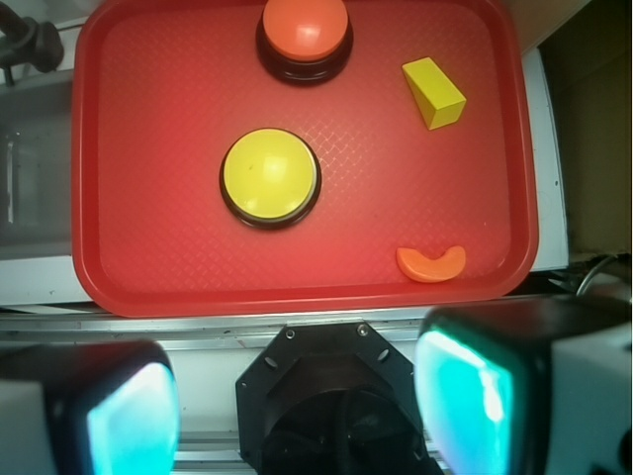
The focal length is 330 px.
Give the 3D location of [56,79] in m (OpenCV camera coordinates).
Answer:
(-0.239, -0.160, 0.296)

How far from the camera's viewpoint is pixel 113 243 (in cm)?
28.3

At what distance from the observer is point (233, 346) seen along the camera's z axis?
28.0cm

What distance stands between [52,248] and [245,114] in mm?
216

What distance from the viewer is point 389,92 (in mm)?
289

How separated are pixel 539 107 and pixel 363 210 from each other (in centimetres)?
19.9

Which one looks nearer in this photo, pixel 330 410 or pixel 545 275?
pixel 330 410

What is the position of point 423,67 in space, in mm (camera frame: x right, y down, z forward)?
(110, -155, 282)

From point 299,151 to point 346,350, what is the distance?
0.159m

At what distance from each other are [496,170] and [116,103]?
351 mm

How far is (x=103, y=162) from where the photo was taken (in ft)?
0.939

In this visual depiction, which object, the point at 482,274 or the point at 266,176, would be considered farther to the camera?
the point at 482,274

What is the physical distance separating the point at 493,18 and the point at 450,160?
14.6cm

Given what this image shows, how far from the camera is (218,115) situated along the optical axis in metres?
0.288

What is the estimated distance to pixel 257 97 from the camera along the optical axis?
0.288 meters

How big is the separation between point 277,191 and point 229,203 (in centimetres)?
4.2

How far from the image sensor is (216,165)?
0.286 metres

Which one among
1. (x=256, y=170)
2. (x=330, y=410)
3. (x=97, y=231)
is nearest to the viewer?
(x=330, y=410)

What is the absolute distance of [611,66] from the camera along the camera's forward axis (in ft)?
0.740

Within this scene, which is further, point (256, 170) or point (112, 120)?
point (112, 120)

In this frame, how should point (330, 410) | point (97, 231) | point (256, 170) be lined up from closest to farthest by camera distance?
1. point (330, 410)
2. point (256, 170)
3. point (97, 231)

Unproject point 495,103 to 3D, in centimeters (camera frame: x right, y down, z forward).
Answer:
(18.0, -12.9, 29.0)

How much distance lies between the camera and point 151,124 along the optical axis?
11.32 inches
